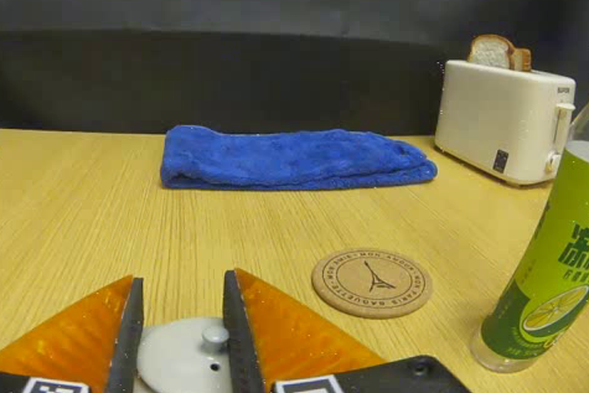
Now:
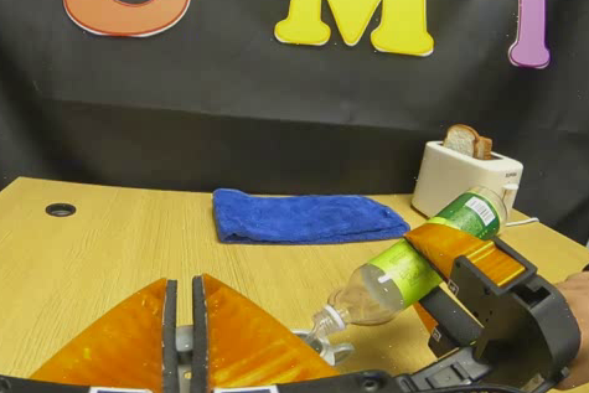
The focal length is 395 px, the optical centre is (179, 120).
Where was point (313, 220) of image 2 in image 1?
[300, 157]
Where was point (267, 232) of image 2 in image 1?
[230, 172]
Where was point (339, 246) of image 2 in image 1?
[337, 192]
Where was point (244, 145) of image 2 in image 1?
[211, 71]
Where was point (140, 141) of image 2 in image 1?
[84, 75]
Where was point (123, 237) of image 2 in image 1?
[36, 181]
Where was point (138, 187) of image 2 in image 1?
[86, 133]
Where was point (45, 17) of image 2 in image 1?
out of view
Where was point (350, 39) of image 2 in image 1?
out of view
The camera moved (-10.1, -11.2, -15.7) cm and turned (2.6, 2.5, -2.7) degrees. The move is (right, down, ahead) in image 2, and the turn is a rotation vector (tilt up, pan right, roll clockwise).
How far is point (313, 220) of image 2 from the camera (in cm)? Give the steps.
In image 1: (300, 157)
Lens distortion: too large to triangulate
Depth by eye ≈ 62.3 cm
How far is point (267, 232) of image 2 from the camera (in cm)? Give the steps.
In image 1: (230, 172)
Lens distortion: too large to triangulate
Depth by eye ≈ 58.6 cm
